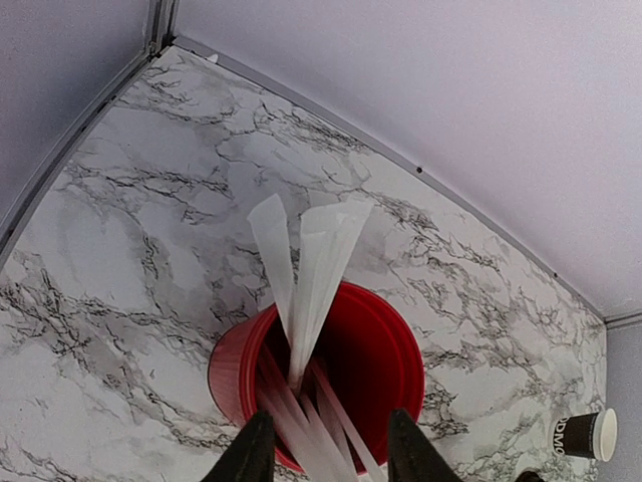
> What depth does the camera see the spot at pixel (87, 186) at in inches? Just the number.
10.5
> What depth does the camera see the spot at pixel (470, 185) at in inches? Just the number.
19.8
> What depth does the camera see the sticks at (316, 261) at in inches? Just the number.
5.0
